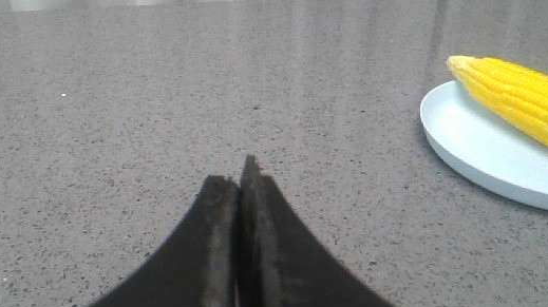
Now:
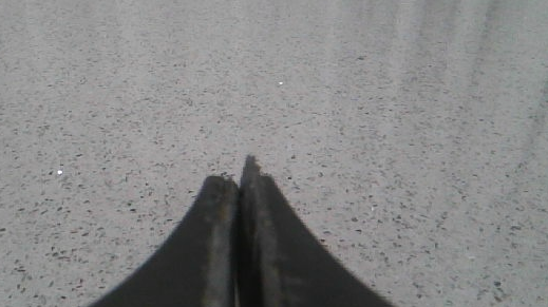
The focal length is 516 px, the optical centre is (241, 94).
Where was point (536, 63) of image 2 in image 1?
[398, 91]
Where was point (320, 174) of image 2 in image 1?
hidden
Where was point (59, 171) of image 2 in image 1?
[5, 278]
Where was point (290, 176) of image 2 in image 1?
hidden
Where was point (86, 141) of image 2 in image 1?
[23, 242]
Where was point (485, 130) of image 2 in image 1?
[355, 170]
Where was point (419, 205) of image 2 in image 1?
hidden
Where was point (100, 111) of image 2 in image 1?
[32, 205]
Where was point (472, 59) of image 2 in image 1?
[348, 94]
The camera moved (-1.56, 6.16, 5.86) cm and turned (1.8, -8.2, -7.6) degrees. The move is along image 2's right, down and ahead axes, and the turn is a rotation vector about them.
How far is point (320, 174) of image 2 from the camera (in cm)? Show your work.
Match in image 1: hidden, so can't triangulate
Depth ≈ 26.4 cm
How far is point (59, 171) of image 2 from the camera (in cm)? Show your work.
Match in image 1: (5, 278)
Lens distortion: small
Without the rotation = (5, 278) rotated by (-1.8, 8.2, 7.6) degrees = (65, 259)
Shift in y = 259 - 171 = 88 px
Pixels from centre = 259 - 94 = 165 px
Depth = (focal length · move down - pixels from centre · move ahead) / shift = (516 · 6.16 - 165 · 5.86) / 88 = (3178.56 - 966.9) / 88 = 2211.66 / 88 = 25.1 cm
